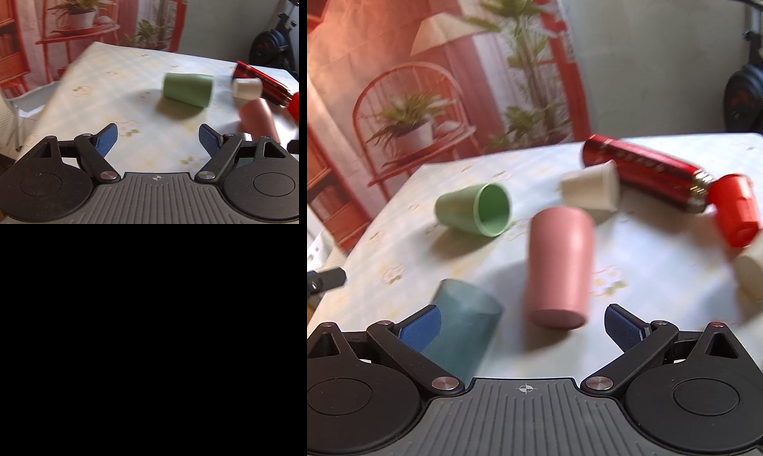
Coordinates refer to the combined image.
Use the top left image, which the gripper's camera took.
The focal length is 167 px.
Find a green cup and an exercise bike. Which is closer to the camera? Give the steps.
Green cup: pixel (188, 89), depth ≈ 32.8 cm
Exercise bike: pixel (281, 43), depth ≈ 100.3 cm
Depths: 32.8 < 100.3
Closer to the camera: green cup
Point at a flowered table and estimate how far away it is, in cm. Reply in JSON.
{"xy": [116, 97], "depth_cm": 35.0}
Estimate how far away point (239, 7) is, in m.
1.259
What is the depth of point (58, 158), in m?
0.065
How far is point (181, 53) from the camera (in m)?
1.527
